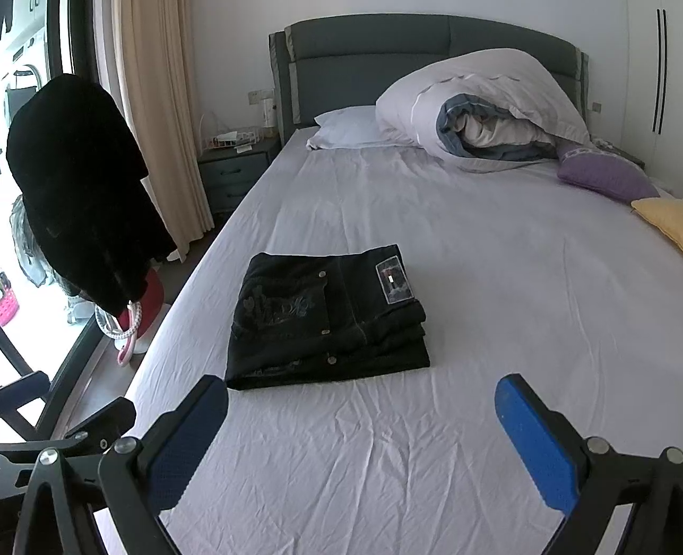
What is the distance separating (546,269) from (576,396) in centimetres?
27.4

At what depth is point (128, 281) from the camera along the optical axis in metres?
0.973

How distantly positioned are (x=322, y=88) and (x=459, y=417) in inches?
69.07

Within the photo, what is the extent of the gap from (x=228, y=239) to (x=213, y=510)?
0.570 meters

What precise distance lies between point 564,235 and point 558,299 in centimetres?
23.6

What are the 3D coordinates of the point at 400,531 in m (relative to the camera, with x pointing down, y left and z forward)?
(0.229, -0.050, 0.228)

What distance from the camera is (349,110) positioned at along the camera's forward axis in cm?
144.5

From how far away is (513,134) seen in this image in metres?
0.927

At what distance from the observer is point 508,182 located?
2.773 ft

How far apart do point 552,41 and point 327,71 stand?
1376 mm

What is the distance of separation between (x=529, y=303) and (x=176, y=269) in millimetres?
1606

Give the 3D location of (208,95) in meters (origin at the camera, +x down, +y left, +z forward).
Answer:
(-1.105, 0.827, 1.675)

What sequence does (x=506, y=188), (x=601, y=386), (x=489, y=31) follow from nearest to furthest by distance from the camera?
(x=601, y=386) < (x=506, y=188) < (x=489, y=31)

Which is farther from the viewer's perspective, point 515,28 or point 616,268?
point 515,28

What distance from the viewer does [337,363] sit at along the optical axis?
1.252 ft

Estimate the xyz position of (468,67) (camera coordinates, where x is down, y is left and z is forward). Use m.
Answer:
(-0.767, -0.454, 0.956)

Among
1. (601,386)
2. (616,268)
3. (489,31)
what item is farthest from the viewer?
(489,31)

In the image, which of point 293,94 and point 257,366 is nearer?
point 257,366

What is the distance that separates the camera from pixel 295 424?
0.336 m

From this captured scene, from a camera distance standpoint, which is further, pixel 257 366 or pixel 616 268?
pixel 616 268

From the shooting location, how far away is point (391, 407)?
34.4 cm

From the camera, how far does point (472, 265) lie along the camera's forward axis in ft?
1.784

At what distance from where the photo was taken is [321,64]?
152.4 cm
